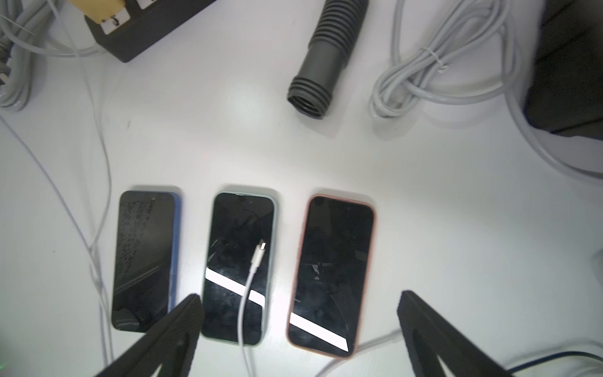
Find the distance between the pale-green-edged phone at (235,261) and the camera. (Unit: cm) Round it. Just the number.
23
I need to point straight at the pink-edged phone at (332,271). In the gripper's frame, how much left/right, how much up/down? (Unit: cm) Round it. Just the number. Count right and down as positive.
3, 9
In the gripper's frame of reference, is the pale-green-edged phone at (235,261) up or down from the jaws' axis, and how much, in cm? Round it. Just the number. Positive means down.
8
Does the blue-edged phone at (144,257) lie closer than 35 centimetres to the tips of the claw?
Yes
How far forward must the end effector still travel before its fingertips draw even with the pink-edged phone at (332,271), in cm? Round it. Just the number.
10
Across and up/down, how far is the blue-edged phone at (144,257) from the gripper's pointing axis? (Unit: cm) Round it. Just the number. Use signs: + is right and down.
-18, 9
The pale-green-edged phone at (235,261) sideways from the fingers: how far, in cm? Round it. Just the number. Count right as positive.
-7
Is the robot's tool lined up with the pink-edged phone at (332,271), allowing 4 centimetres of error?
No
